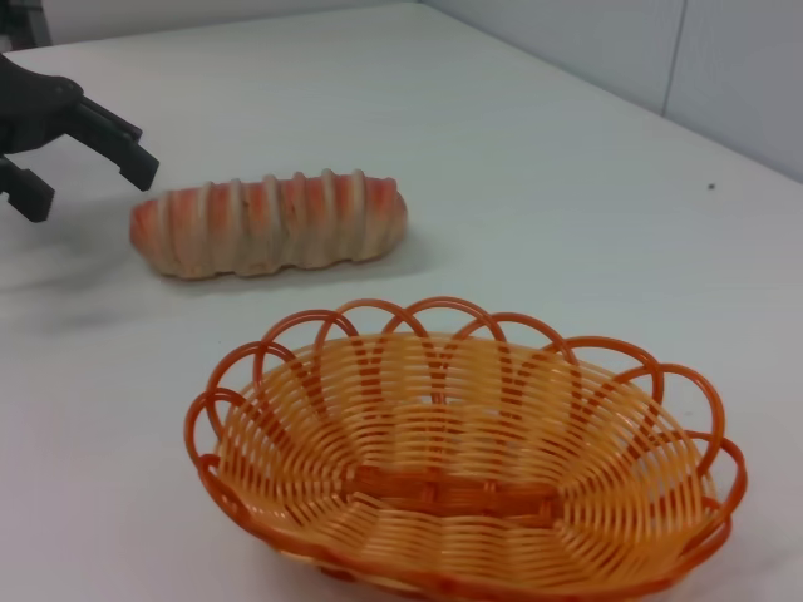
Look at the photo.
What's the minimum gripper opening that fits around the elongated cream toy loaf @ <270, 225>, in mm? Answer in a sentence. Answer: For the elongated cream toy loaf @ <270, 225>, the width is 50 mm.
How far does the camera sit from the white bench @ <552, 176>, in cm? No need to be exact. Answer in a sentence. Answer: The white bench @ <552, 176> has a depth from the camera of 51 cm.
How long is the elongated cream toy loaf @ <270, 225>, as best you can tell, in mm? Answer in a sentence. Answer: The object referred to as the elongated cream toy loaf @ <270, 225> is roughly 144 mm long.
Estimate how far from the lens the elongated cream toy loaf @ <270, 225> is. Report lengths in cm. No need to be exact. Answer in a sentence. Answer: Seen from the camera, the elongated cream toy loaf @ <270, 225> lies at a depth of 39 cm.
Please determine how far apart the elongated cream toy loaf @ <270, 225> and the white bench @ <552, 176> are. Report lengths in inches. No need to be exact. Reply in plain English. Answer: Straight-line distance, the elongated cream toy loaf @ <270, 225> to the white bench @ <552, 176>: 8 in.
